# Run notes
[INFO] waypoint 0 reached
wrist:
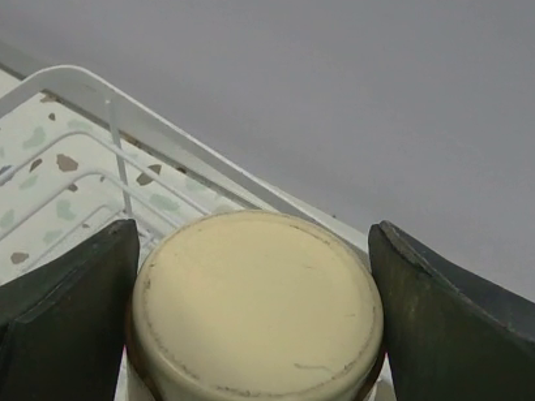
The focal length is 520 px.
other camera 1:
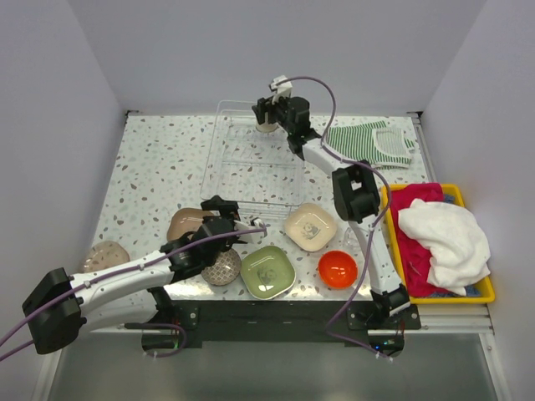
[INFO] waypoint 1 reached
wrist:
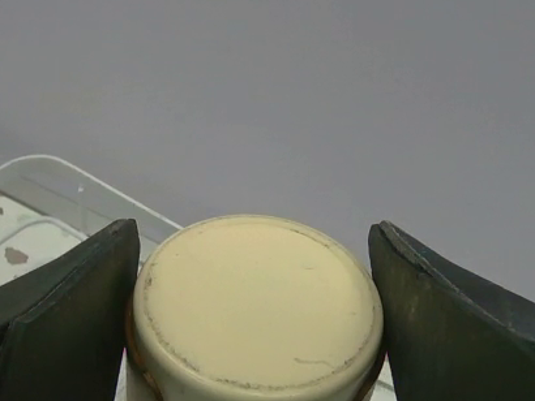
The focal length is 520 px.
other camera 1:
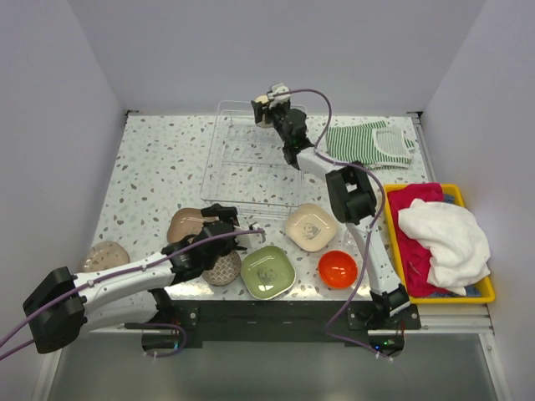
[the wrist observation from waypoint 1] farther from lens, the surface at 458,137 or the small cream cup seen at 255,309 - The surface at 458,137
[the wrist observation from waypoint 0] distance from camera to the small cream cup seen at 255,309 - 12 cm
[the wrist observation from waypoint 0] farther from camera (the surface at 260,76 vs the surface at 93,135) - The surface at 93,135
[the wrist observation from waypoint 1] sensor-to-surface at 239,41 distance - 26 cm
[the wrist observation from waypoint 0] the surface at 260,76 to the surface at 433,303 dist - 22 cm
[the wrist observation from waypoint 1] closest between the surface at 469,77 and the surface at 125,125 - The surface at 469,77
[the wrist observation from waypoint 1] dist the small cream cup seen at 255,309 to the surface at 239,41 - 18 cm
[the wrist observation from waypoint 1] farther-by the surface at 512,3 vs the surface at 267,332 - 7 cm
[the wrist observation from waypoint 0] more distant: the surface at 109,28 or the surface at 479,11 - The surface at 109,28
